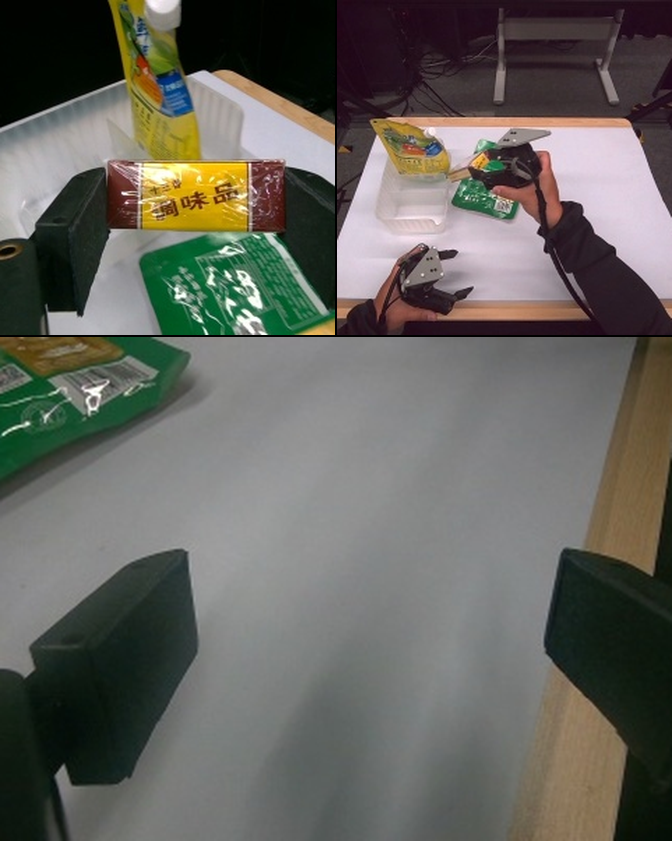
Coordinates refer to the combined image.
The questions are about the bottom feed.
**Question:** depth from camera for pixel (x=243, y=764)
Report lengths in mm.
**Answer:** approx. 119 mm

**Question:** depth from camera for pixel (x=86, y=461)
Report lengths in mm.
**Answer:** approx. 195 mm

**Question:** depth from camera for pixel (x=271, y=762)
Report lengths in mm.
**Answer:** approx. 119 mm

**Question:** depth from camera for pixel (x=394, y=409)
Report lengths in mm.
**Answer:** approx. 205 mm

